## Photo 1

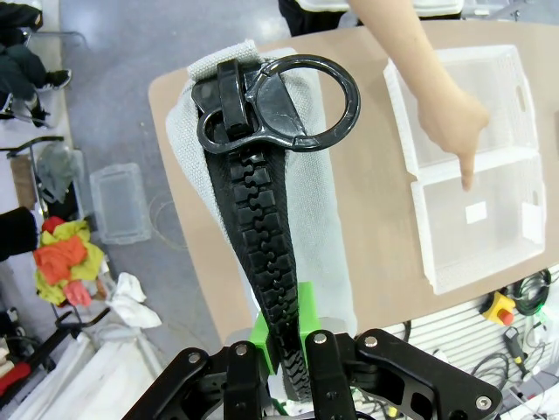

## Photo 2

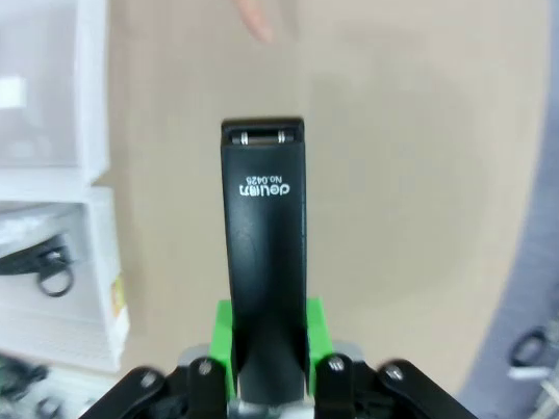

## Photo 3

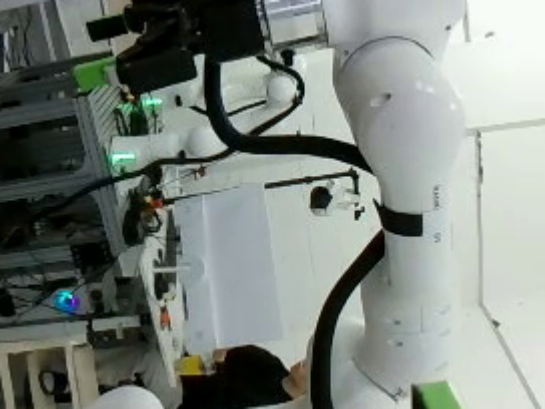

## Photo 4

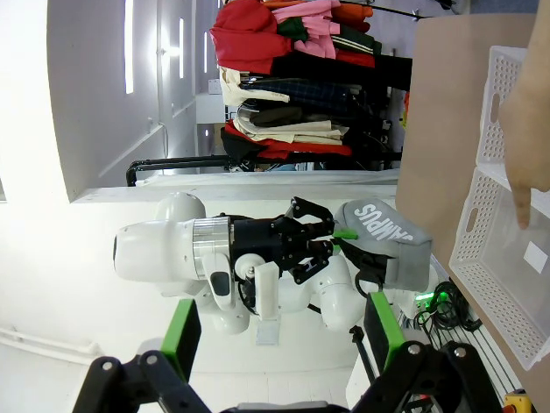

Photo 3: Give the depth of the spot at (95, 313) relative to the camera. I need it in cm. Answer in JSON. {"value_cm": 286.9}
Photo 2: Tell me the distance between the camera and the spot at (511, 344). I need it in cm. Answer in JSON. {"value_cm": 153.6}
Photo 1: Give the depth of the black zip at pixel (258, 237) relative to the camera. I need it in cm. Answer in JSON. {"value_cm": 10.9}
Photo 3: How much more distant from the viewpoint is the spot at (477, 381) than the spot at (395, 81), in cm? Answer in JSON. {"value_cm": 331.7}
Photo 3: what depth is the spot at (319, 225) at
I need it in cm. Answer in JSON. {"value_cm": 396.1}
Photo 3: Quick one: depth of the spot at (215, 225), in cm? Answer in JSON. {"value_cm": 260.0}
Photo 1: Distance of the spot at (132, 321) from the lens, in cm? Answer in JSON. {"value_cm": 158.3}
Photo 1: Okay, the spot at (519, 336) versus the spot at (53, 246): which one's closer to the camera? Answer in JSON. {"value": "spot at (519, 336)"}
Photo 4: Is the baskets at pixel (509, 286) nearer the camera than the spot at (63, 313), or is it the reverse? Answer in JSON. {"value": "baskets at pixel (509, 286)"}
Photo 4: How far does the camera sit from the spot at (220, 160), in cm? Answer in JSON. {"value_cm": 207.7}
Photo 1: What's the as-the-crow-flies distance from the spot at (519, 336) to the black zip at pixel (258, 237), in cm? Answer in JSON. {"value_cm": 105.8}
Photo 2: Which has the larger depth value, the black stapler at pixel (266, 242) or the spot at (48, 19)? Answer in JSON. {"value": "spot at (48, 19)"}
